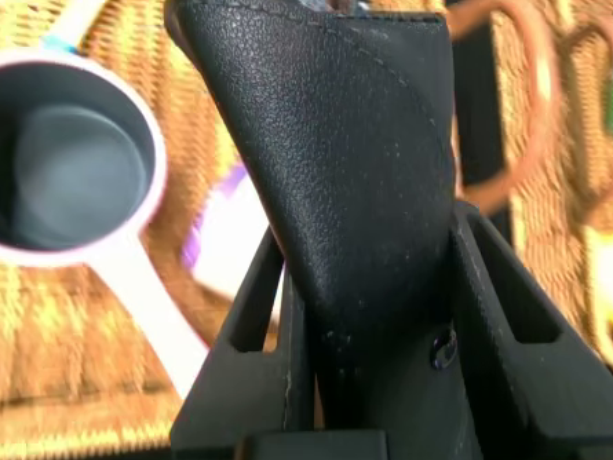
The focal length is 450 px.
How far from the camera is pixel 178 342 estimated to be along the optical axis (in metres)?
0.230

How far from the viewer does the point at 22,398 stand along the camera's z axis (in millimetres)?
225

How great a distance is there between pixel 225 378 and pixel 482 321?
0.047m

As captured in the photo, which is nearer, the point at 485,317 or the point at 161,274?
the point at 485,317

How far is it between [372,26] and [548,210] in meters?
0.247

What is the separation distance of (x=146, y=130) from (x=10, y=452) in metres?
0.142

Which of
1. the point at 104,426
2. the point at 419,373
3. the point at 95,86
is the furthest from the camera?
the point at 95,86

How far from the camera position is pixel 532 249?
0.963ft

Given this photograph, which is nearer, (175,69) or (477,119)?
(175,69)

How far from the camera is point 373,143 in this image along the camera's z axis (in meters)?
0.083

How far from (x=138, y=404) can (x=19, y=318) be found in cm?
7.5

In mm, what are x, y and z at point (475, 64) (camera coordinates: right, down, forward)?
(131, -128, 331)

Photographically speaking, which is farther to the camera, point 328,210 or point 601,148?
point 601,148

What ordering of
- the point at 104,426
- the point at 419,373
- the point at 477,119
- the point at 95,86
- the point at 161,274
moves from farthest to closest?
1. the point at 477,119
2. the point at 161,274
3. the point at 95,86
4. the point at 104,426
5. the point at 419,373

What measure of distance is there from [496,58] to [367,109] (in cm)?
31.3

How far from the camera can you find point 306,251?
0.275ft

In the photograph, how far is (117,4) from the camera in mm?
267

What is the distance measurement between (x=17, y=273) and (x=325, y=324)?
0.208 meters

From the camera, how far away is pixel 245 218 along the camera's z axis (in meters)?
0.224

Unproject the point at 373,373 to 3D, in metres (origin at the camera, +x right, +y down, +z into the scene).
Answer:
(0.015, 0.032, 0.097)

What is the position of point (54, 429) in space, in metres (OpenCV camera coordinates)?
(-0.102, 0.081, 0.188)

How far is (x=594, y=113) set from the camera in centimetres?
34.1

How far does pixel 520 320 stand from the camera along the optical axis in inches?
3.34
